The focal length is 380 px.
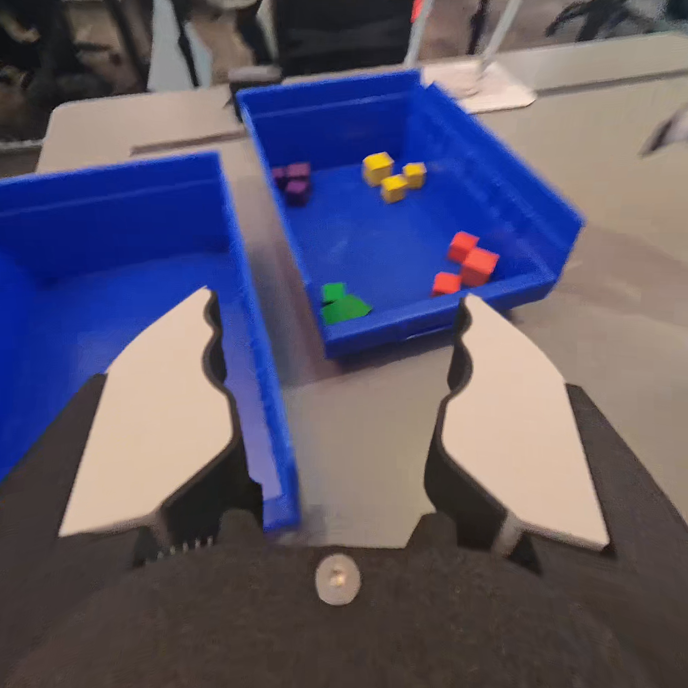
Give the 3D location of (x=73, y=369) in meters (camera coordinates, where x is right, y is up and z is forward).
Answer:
(-0.222, -0.019, 0.310)

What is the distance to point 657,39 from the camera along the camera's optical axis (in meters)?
0.735

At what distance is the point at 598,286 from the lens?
1.224 ft

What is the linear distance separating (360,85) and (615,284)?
34.3 cm

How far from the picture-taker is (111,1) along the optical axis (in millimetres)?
1428

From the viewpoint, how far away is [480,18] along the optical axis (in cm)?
123.3

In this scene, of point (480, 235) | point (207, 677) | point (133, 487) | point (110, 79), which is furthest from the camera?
point (110, 79)

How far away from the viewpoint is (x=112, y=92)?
2070 mm

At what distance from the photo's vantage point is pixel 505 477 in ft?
0.225

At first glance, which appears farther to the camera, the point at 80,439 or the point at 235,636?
the point at 80,439

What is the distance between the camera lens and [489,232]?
363 millimetres

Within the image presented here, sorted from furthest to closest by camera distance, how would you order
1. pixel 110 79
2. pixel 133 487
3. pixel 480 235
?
1. pixel 110 79
2. pixel 480 235
3. pixel 133 487

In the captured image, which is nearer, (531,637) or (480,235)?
(531,637)

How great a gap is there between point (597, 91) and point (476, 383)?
782mm

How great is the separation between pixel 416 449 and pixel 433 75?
0.637 m

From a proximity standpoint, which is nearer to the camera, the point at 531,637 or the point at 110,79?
the point at 531,637

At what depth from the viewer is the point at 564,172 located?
0.477m

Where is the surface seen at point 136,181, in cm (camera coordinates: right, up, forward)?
(-17.7, 14.0, 31.2)

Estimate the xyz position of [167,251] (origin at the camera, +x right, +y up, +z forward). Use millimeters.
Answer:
(-178, 95, 373)

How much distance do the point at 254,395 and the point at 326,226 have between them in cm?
21.2

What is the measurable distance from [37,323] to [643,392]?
0.522 m

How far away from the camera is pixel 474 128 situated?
352mm

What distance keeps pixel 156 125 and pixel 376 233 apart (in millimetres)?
382
